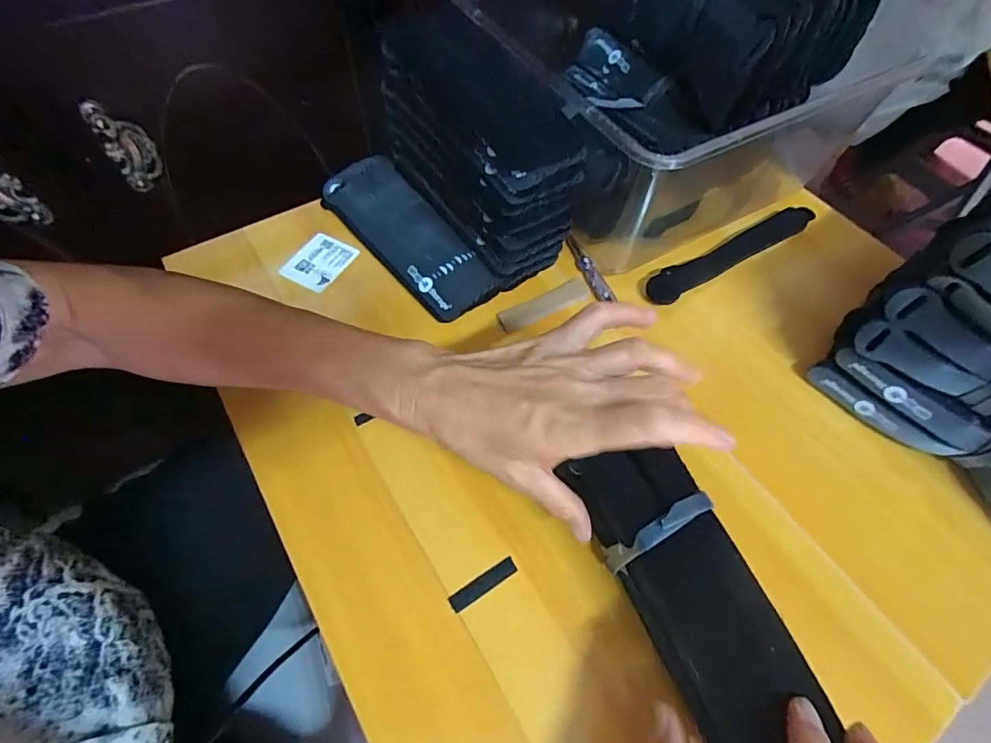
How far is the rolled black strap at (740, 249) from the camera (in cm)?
45.2
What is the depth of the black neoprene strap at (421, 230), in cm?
44.3
